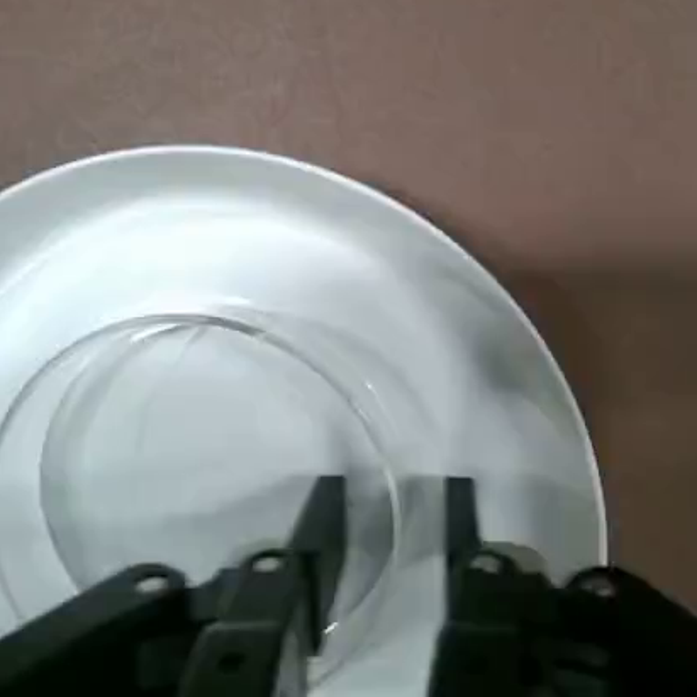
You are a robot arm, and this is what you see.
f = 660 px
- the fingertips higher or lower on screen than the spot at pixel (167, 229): lower
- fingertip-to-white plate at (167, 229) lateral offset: 5.4 cm left
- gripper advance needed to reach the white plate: 0.7 cm
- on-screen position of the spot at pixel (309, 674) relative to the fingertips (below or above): below
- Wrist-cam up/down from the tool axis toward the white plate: up
